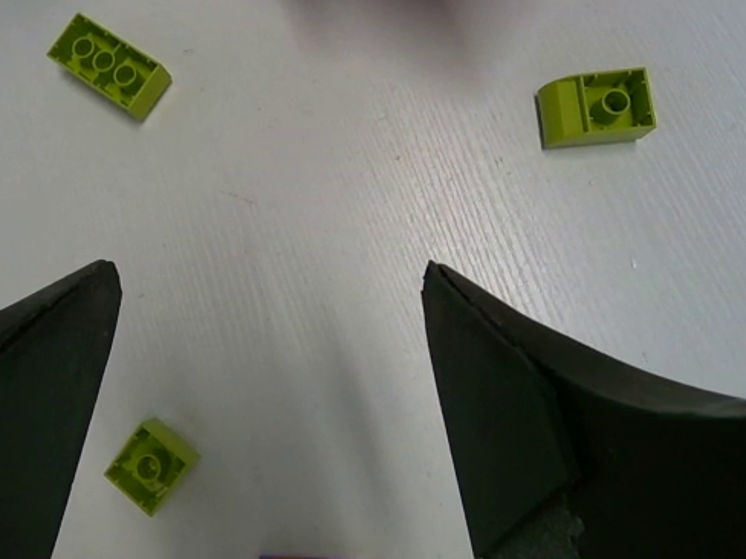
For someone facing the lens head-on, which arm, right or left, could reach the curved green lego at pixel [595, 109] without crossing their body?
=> left
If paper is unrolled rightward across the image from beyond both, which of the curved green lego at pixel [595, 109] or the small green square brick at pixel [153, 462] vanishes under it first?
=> the small green square brick
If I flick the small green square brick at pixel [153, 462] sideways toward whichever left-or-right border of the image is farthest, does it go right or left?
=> right
